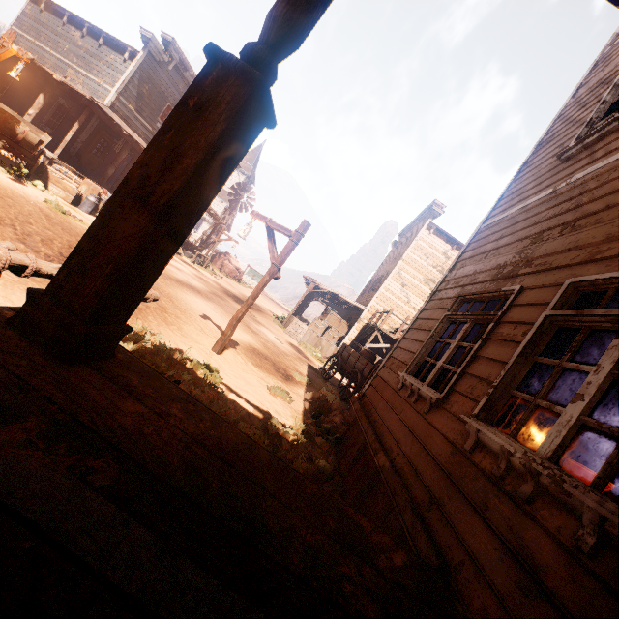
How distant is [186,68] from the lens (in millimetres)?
16547

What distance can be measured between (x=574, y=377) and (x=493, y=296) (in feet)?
12.1

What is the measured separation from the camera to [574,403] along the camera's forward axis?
6.43 ft

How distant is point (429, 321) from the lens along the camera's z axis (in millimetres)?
5141

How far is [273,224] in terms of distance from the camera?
6.93 meters

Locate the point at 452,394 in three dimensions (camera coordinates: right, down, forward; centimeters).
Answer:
(148, 88, 320)

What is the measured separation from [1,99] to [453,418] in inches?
951

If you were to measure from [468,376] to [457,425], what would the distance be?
0.56 meters

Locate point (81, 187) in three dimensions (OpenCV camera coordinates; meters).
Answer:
(-8.81, -4.73, 11.98)

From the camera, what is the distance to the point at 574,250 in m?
2.88

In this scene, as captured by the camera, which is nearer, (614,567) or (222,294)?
(614,567)

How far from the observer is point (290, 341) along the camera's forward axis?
16.2m

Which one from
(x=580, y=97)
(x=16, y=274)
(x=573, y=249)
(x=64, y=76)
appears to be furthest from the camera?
(x=64, y=76)

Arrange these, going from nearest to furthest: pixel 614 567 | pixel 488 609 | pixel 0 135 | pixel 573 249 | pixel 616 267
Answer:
pixel 614 567 → pixel 488 609 → pixel 616 267 → pixel 573 249 → pixel 0 135

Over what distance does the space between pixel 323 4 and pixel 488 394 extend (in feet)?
9.52

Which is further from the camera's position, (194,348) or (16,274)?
(194,348)

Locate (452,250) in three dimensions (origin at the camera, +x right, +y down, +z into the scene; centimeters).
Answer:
(929, -381, 2016)

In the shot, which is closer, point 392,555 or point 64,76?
point 392,555

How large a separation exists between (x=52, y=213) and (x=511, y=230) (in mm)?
10919

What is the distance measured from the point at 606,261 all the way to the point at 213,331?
7.49 m

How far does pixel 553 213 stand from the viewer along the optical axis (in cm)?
367

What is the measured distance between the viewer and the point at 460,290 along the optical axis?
4.77 metres

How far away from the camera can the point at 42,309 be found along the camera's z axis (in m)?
1.46
